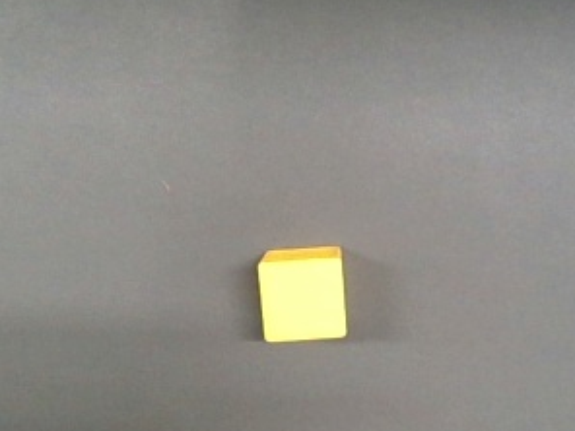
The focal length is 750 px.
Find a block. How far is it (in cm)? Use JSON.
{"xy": [298, 280], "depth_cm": 44.9}
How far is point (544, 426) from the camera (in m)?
0.518
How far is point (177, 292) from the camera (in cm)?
50.4
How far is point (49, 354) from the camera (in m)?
0.516
